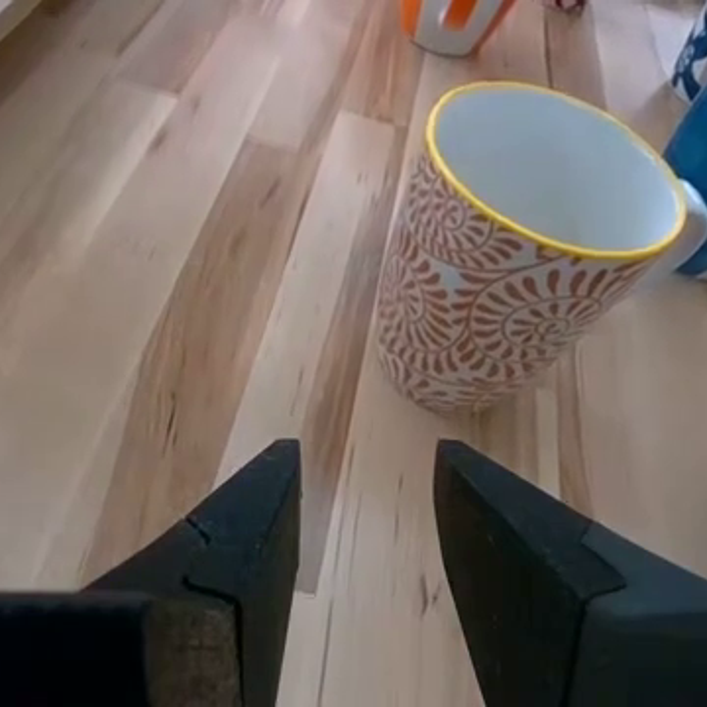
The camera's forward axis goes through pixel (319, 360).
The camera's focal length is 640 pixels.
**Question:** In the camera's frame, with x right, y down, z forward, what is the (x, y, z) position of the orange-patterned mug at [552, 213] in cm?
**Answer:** (9.1, -5.7, 24.5)

